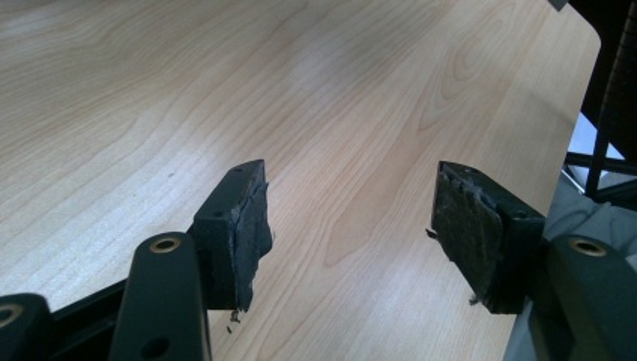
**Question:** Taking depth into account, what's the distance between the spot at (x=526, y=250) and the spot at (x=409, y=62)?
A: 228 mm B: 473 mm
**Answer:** A: 228 mm

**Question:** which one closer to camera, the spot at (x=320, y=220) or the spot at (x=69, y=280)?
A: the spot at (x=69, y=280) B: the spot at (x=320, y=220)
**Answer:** A: the spot at (x=69, y=280)

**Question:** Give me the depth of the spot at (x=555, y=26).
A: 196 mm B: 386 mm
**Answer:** B: 386 mm

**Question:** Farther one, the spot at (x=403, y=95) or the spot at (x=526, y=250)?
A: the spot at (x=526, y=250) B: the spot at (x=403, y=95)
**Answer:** B: the spot at (x=403, y=95)

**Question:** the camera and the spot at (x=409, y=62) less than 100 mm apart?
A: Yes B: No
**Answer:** B: No

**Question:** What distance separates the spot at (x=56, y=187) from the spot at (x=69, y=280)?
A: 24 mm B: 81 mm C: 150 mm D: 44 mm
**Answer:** D: 44 mm

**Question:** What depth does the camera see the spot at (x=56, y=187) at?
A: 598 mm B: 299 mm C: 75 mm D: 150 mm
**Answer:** D: 150 mm

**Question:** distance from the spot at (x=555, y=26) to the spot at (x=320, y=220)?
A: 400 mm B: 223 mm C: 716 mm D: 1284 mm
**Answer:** A: 400 mm

